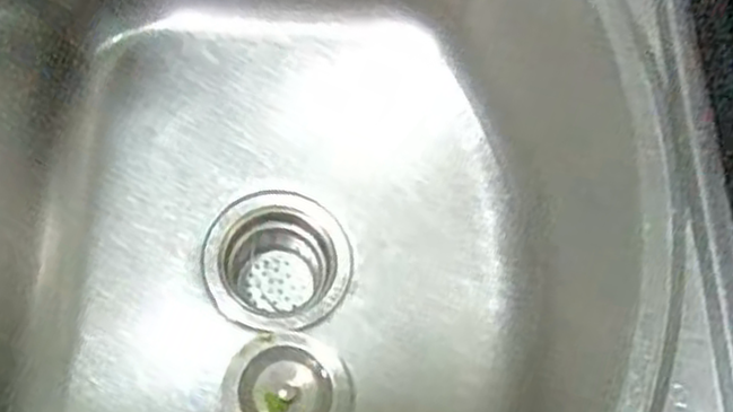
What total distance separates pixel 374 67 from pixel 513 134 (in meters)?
0.139

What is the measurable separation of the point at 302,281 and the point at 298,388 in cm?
11.9

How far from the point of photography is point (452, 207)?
2.106 ft

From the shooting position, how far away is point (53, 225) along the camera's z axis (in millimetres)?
584

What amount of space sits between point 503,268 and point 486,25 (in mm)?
187

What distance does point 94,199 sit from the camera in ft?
1.954

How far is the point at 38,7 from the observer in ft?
1.896

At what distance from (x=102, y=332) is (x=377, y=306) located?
7.84 inches

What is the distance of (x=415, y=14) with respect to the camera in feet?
2.223

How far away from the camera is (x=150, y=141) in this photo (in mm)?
622

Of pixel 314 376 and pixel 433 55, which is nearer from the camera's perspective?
pixel 314 376

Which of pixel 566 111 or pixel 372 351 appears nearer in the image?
pixel 372 351

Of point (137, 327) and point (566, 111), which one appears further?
point (566, 111)

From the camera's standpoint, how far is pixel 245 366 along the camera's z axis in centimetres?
56.0

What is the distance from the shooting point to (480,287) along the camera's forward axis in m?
0.624

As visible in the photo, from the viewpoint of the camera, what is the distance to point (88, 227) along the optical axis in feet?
1.933

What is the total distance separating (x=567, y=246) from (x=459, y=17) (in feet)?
0.707

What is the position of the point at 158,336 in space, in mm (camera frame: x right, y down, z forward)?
(-146, 93, 570)

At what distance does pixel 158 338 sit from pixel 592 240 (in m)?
0.371

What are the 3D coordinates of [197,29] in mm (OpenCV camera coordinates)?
(-136, -142, 652)

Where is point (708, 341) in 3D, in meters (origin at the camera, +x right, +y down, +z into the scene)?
(0.158, 0.063, 0.414)
